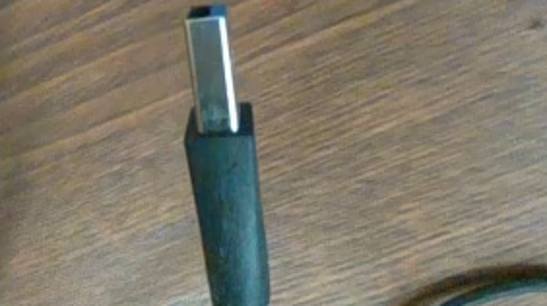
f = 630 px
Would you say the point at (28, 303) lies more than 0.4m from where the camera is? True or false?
false
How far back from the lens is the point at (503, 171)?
approx. 0.141m
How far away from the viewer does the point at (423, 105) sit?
approx. 0.138m
